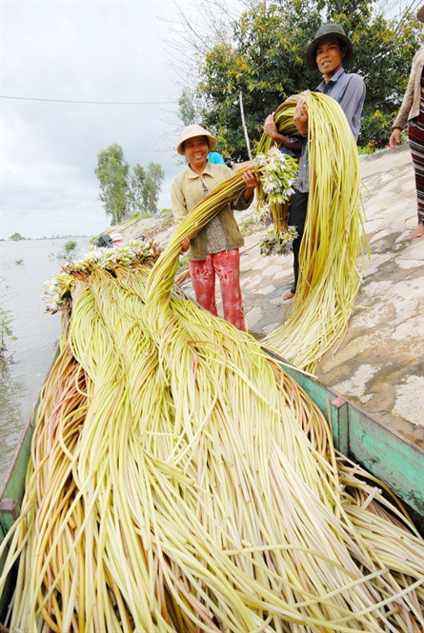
est. distance the spot at pixel (324,421) to the woman seen at (216,231)	139 cm
closer to camera (the pink patterned pants seen at (227,284) vs the spot at pixel (324,421))	The spot at pixel (324,421)
the woman seen at (216,231) depth	257 cm
the spot at pixel (155,477) z-depth	141 cm
